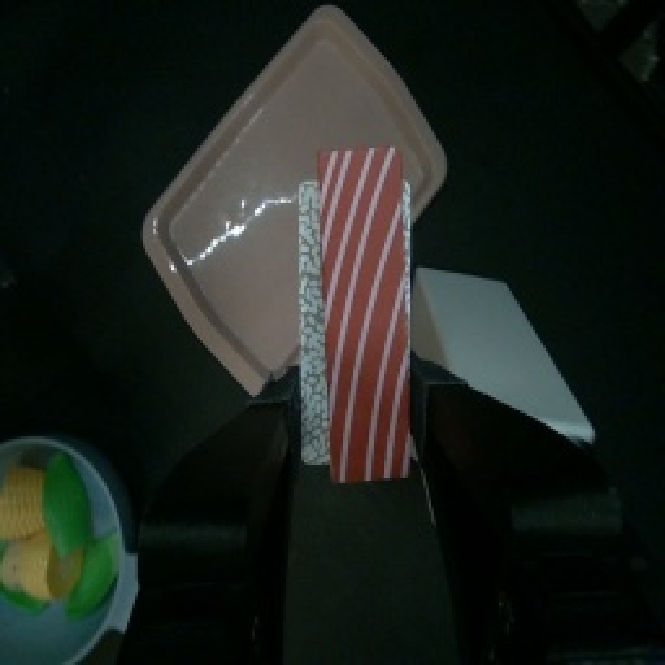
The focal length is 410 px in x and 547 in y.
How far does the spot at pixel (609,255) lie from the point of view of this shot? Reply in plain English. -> Around 35.5 cm.
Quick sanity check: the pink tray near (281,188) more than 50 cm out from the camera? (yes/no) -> no
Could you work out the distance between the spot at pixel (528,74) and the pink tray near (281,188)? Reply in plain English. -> Just about 23.5 cm.
